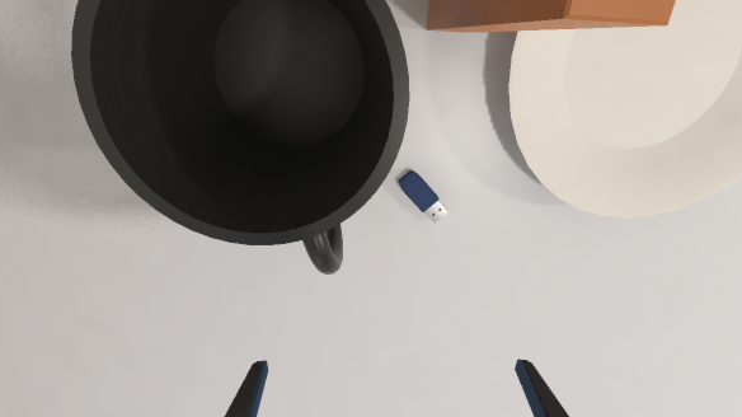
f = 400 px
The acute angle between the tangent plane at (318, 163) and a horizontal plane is 88°.
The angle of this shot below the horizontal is 67°.
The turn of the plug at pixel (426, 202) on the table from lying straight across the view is 48°.
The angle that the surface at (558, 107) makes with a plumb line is 66°.
